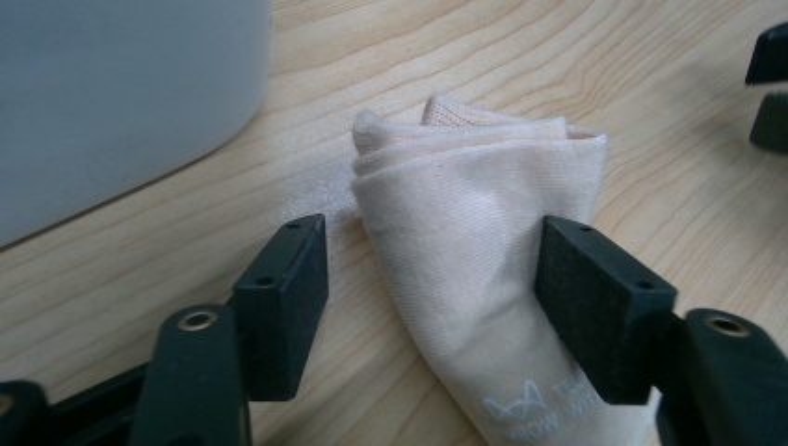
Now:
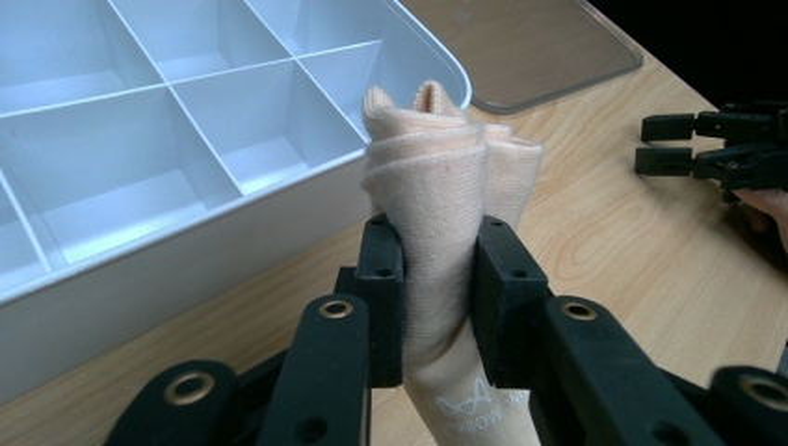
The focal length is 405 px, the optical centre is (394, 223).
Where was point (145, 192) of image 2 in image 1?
out of view
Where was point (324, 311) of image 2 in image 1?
on the gripper
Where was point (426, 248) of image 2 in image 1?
moved
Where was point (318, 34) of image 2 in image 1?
out of view
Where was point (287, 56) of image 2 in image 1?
out of view
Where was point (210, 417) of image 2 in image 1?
on the gripper
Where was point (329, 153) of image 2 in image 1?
out of view
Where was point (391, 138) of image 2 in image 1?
moved
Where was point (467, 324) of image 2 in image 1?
moved
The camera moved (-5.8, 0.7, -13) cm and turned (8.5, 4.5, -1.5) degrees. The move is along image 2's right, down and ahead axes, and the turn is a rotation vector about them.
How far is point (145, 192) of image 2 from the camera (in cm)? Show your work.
Same point in image 1: out of view, so can't triangulate
Estimated depth ≈ 19.4 cm
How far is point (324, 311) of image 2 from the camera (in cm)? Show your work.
Same point in image 1: it moves with the camera, so can't triangulate
Estimated depth ≈ 6.8 cm
